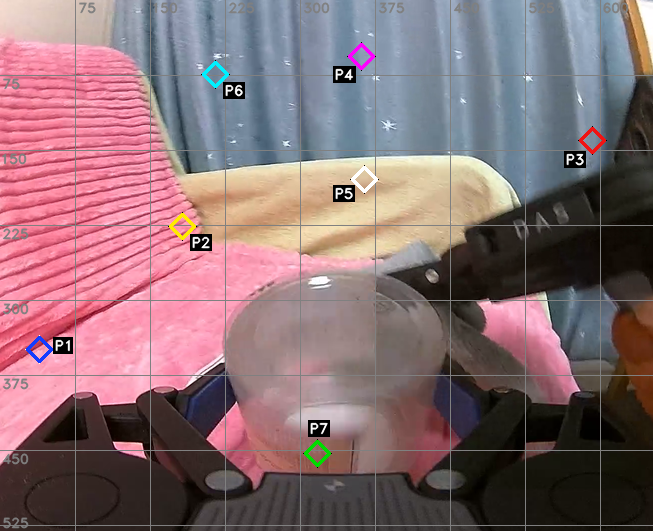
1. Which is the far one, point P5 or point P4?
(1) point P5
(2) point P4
2
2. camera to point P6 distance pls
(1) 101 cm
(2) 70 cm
2
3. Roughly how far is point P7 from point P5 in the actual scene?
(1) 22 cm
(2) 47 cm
2
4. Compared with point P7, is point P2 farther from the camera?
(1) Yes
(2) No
1
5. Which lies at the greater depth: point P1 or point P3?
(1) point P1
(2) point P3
2
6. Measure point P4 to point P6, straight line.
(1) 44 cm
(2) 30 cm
2
